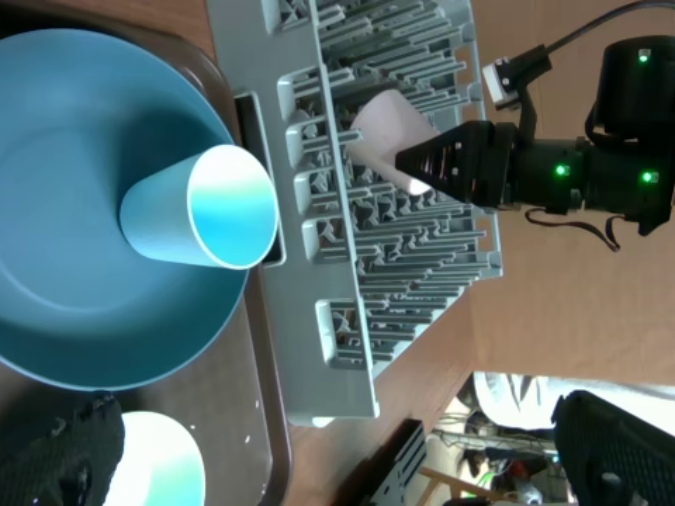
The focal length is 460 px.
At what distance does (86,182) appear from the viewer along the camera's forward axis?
28.9 centimetres

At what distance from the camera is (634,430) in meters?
0.073

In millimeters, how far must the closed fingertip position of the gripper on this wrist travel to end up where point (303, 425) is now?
382

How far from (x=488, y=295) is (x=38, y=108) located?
85.9 centimetres

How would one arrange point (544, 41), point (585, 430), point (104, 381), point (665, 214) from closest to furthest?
point (585, 430)
point (104, 381)
point (665, 214)
point (544, 41)

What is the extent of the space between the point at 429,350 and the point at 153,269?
54.5 centimetres

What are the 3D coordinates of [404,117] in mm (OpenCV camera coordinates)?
(63, -129, 434)

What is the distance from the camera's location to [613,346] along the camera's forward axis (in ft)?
2.797

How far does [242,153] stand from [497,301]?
779mm

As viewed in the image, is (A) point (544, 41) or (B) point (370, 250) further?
(A) point (544, 41)

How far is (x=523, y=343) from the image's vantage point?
0.936m

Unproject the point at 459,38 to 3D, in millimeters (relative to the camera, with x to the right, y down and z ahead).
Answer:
(199, -352, 747)

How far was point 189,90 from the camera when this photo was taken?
30.7 cm

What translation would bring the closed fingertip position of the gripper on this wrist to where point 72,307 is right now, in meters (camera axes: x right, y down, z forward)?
(-0.161, -0.001, 0.182)

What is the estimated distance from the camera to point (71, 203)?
281 millimetres

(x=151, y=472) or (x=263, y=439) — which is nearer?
(x=151, y=472)

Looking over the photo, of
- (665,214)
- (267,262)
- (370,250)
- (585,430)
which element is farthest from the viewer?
(370,250)

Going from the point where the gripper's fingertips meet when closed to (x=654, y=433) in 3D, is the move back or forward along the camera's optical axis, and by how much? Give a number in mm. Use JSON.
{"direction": "back", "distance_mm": 23}

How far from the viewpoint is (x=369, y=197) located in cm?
57.3

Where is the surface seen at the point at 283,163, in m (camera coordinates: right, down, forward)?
(-0.046, -0.075, 0.386)

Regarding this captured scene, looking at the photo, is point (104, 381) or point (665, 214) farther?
point (665, 214)

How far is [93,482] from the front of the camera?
84 millimetres

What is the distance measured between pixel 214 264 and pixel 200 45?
216mm

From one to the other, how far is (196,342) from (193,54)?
22.6 cm

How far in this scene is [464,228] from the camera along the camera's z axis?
0.777m

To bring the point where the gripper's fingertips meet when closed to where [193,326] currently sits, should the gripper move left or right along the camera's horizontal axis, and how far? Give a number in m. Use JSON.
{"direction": "left", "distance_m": 0.099}

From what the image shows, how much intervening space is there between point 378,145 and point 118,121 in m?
0.228
